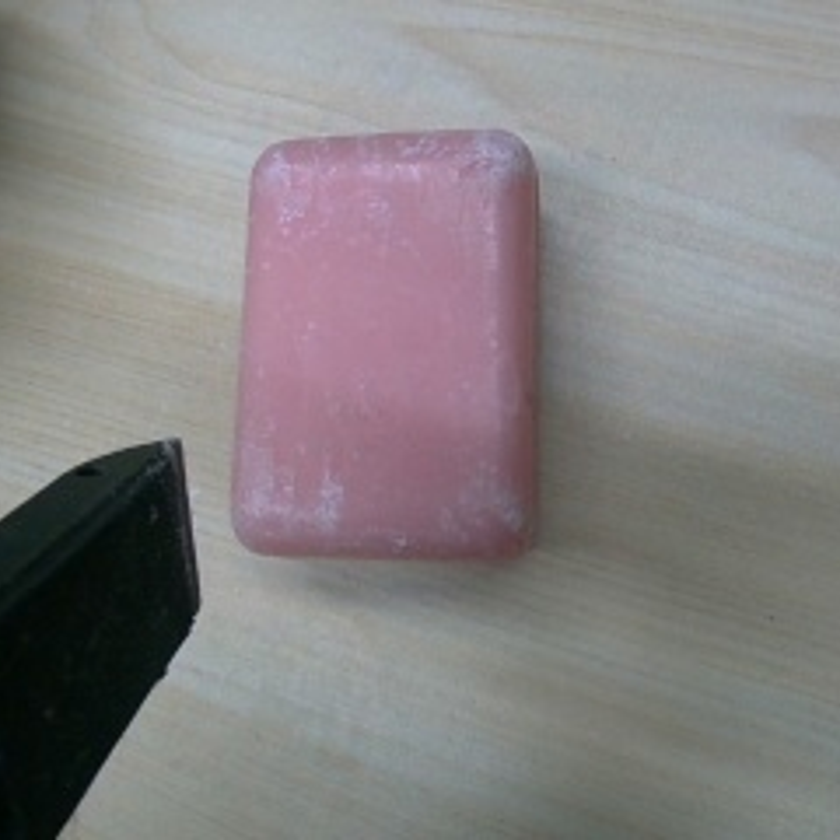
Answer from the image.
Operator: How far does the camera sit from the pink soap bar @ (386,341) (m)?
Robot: 0.130 metres
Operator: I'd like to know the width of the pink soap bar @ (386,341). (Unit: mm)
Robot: 52 millimetres
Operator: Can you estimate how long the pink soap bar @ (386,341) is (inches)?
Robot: 2.9 inches
